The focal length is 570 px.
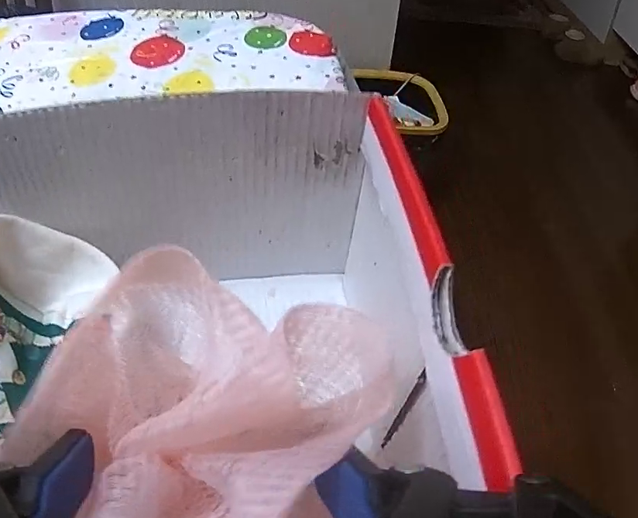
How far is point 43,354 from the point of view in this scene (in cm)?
23.4

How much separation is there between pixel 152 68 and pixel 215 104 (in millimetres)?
234

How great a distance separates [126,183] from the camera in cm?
22.7

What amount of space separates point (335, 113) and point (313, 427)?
0.444 feet

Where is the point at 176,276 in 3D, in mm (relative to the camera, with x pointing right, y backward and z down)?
(-35, -140, 4)

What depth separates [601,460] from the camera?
1.021 meters

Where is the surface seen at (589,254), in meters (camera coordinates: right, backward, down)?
(0.715, -1.399, -0.025)

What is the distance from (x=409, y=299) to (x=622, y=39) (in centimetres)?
251.1

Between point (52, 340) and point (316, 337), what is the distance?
155 mm

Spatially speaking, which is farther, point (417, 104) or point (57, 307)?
point (417, 104)

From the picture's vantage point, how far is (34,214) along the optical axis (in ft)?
0.747

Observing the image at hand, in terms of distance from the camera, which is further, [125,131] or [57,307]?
[57,307]

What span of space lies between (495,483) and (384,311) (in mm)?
98

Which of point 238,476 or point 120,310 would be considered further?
point 120,310

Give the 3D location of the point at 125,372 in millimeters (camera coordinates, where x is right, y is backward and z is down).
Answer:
(-45, -129, 27)

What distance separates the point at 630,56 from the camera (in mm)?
2094

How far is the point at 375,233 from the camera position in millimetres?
225

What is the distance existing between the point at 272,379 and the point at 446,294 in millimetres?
65

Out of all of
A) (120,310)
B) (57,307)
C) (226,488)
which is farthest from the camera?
(57,307)

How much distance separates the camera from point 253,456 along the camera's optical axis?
0.116 meters

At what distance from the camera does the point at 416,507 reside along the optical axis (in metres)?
0.083

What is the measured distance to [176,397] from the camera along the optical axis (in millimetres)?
126

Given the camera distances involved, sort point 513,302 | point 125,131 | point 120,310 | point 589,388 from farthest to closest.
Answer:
point 513,302
point 589,388
point 125,131
point 120,310
